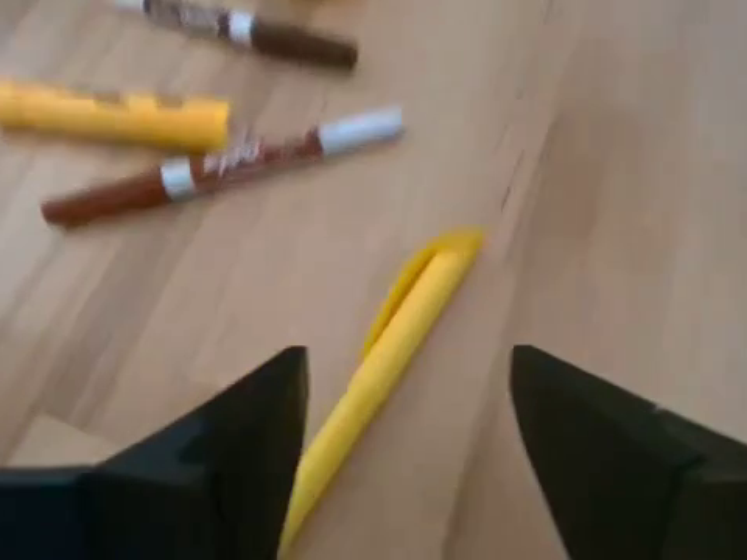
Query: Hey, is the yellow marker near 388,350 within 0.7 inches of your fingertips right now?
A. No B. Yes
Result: A. No
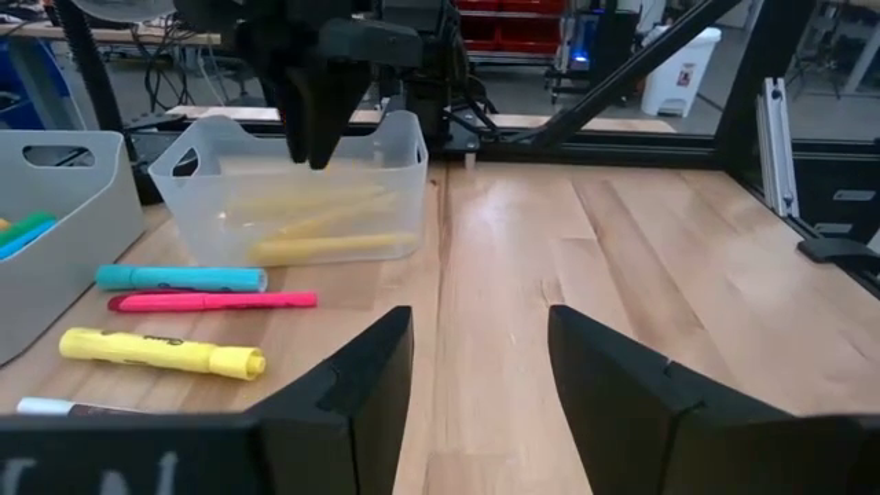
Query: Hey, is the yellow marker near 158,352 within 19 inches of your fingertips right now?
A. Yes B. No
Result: A. Yes
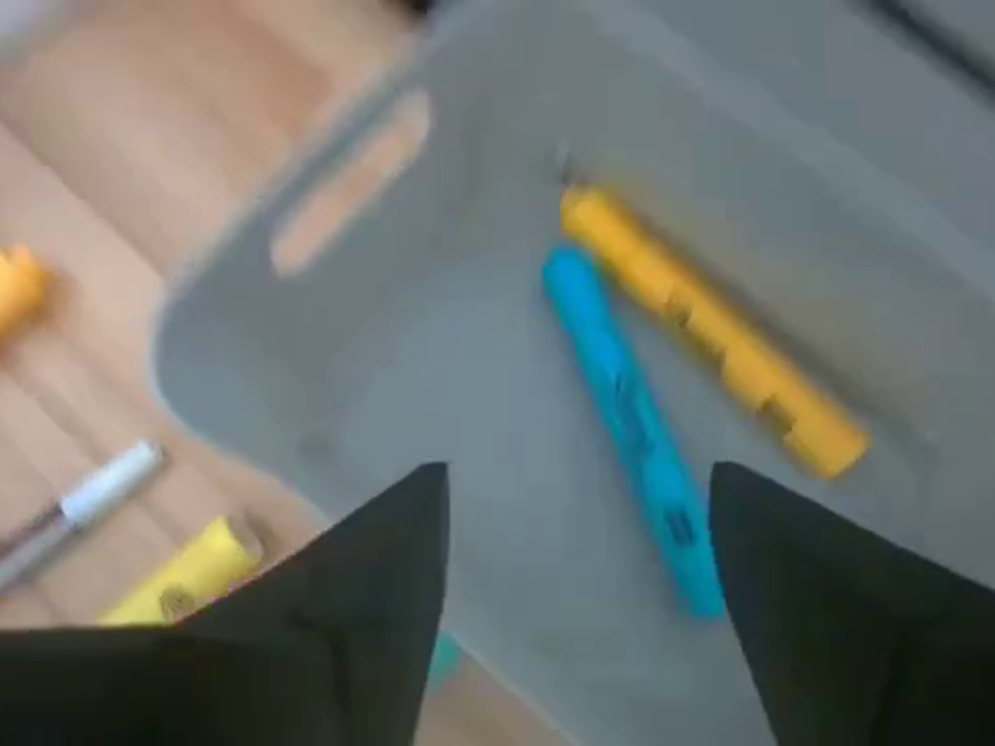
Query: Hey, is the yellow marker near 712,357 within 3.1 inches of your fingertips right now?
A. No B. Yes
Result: A. No
